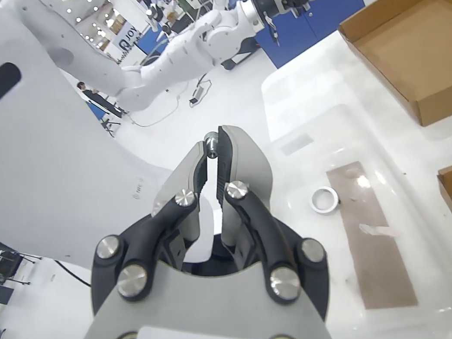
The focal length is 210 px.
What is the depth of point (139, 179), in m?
0.371
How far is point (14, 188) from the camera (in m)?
0.210
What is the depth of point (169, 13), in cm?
376.4
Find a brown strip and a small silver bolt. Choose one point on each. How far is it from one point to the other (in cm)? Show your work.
Brown strip: at (383, 278), depth: about 26.1 cm
Small silver bolt: at (133, 278), depth: about 5.7 cm
Offset across the image: about 29.4 cm
Depth offset = 26.1 - 5.7 = 20.4 cm
Total distance = sqrt(offset across the image^2 + depth offset^2) = sqrt(29.4^2 + 20.4^2) = 35.8 cm
